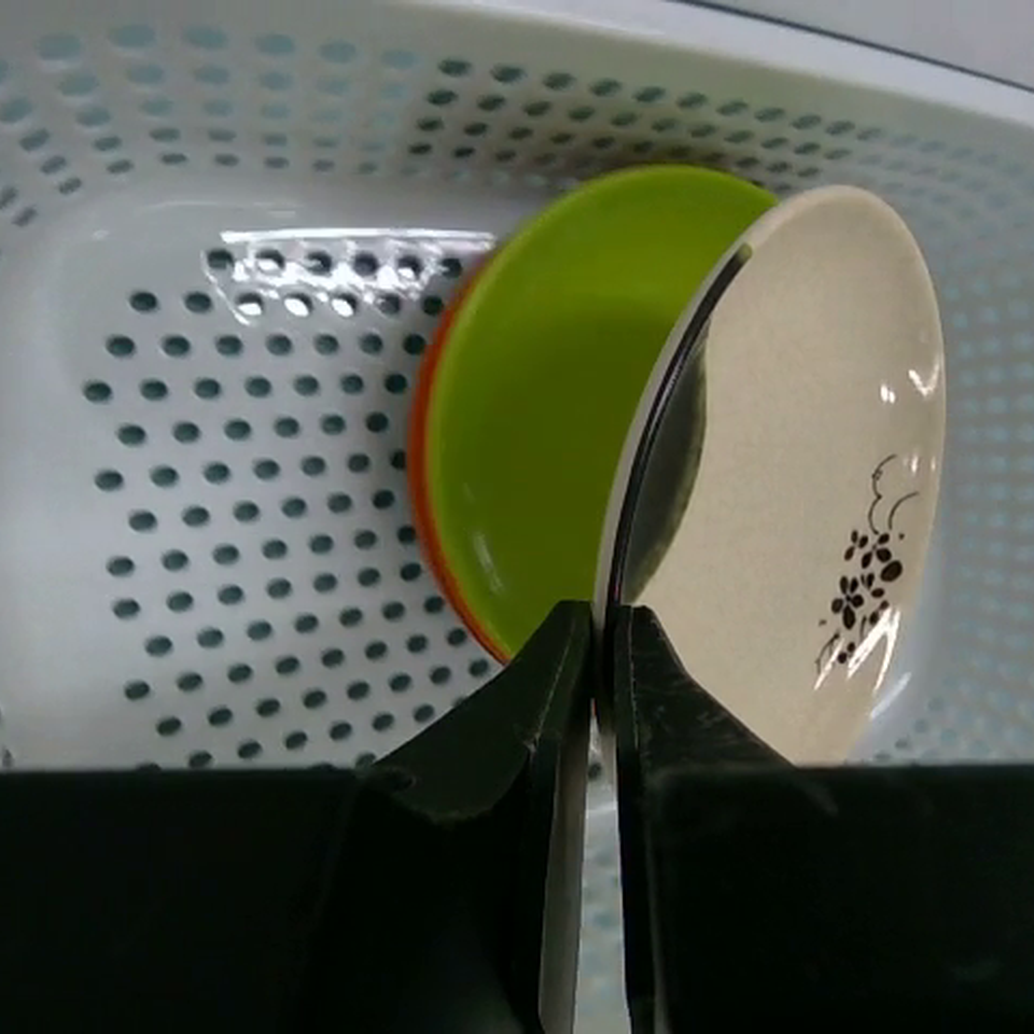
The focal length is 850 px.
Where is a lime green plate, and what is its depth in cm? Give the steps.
Pixel: (537, 367)
Edge pixels: (452, 602), (651, 165)
Apparent size = √((651 − 452)² + (602 − 165)²) = 480 px
True size ≈ 12.1 cm
Distance = focal length × true size / apparent size = 850 × 12.1 / 480 = 21.4 cm
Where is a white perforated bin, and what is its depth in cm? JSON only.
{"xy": [216, 210], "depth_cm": 20.5}
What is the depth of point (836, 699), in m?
0.242
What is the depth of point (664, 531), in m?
0.171
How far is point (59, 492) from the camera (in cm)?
19.8
